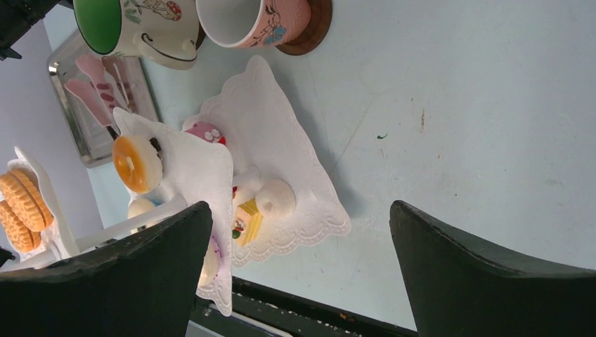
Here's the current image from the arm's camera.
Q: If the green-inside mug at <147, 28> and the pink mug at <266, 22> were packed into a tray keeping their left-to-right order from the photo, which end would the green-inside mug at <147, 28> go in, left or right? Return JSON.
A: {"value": "left"}
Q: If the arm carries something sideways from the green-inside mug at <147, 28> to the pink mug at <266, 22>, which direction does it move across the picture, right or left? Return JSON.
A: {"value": "right"}
